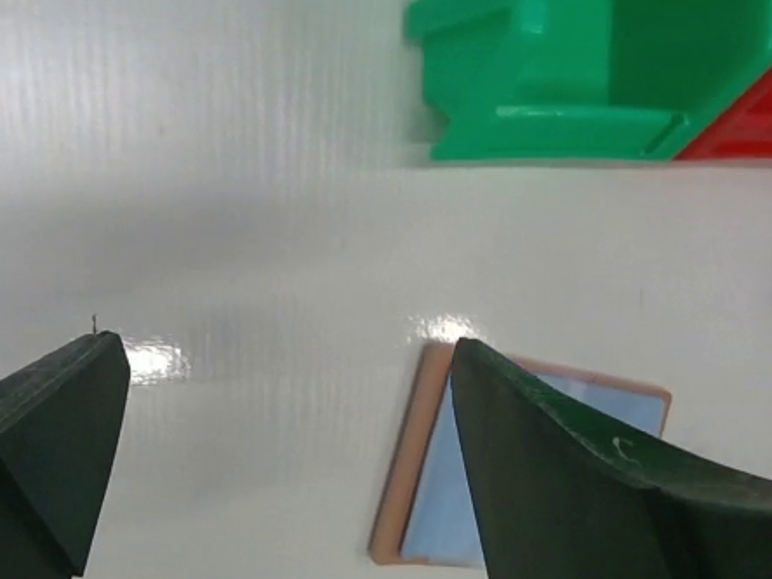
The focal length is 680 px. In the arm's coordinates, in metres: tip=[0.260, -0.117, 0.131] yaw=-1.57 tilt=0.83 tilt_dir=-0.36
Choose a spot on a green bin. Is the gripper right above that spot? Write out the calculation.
Green bin: at (579, 42)
Spot straight below the gripper: (186, 273)
Gap right in the image ≈ 0.181 m
Gap up in the image ≈ 0.100 m
Image right, in the arm's axes = (cos(yaw), sin(yaw)) = (cos(-1.57), sin(-1.57)) = (0.001, -1.000)
Image up, in the arm's axes = (-sin(yaw), cos(yaw)) = (1.000, 0.001)
Move = gap right × image right + gap up × image up = 0.181 × (0.001, -1.000) + 0.100 × (1.000, 0.001) = (0.100, -0.181) m
New position = tip + move = (0.260, -0.117) + (0.100, -0.181) = (0.360, -0.298) m
Distance to move = √(0.100² + (-0.181)²) = 0.207 m
Lined up (within 0.02 m)? 0.207 ≥ 0.02, so no
